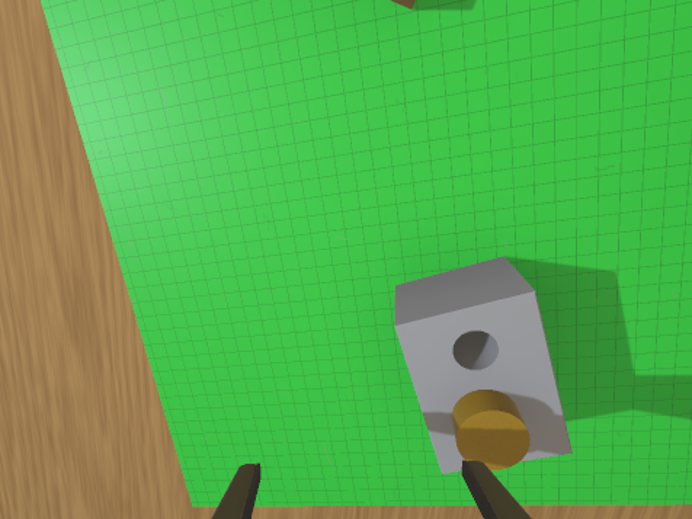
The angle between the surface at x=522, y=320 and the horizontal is 0°.
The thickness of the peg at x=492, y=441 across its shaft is 1.0 inches.
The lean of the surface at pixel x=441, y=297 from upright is 0°.
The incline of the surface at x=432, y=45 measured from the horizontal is 0°.
